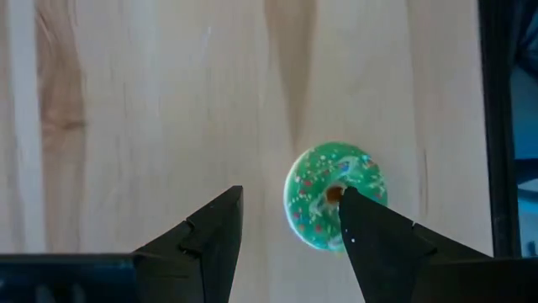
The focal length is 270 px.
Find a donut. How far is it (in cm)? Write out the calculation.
Location: (333, 167)
Opposite edges: (295, 231), (367, 154)
Size in the image = √((367 − 295)² + (231 − 154)²) = 105 px
Real size ≈ 5.4 cm
Depth = focal length × real size / size in the image = 270 × 5.4 / 105 = 13.9 cm
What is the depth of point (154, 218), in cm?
12.1
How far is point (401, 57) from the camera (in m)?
0.165
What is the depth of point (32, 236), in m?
0.108
